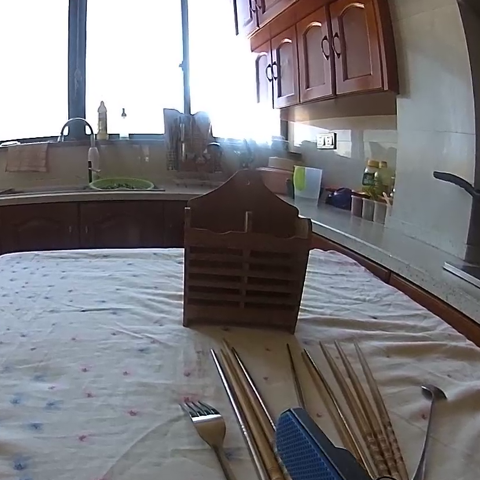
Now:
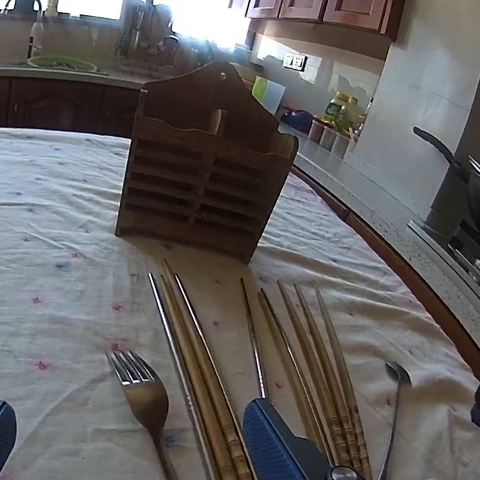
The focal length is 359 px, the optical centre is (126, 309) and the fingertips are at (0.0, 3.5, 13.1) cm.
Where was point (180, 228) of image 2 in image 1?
[234, 312]
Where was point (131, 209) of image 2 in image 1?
[193, 303]
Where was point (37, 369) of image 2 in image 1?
[129, 415]
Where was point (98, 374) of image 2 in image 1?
[175, 416]
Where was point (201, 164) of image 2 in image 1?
[241, 257]
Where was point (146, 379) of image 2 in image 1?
[209, 415]
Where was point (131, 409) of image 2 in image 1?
[200, 436]
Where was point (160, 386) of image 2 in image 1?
[220, 420]
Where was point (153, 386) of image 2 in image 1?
[215, 419]
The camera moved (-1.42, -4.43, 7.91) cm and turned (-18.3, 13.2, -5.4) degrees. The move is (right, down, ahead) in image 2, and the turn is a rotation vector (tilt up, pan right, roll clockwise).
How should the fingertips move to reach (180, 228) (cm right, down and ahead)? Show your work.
In image 1: (234, 312)
Lens distortion: too large to triangulate
Depth ≈ 33.3 cm
Right of the camera ≈ 5.2 cm
Down from the camera ≈ -7.7 cm
From the fingertips = (right, down, depth) - fingertips = (5.2, -7.7, 33.3) - (0.0, 3.5, 13.1) = (5.2, -11.2, 20.2) cm
Between the fingers? no
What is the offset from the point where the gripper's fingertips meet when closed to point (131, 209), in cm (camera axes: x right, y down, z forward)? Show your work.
In image 1: (193, 303)
Lens distortion: too large to triangulate
Depth ≈ 32.3 cm
Right of the camera ≈ 0.5 cm
Down from the camera ≈ -9.2 cm
From the fingertips = (right, down, depth) - fingertips = (0.5, -9.2, 32.3) - (0.0, 3.5, 13.1) = (0.5, -12.7, 19.2) cm
Between the fingers? no
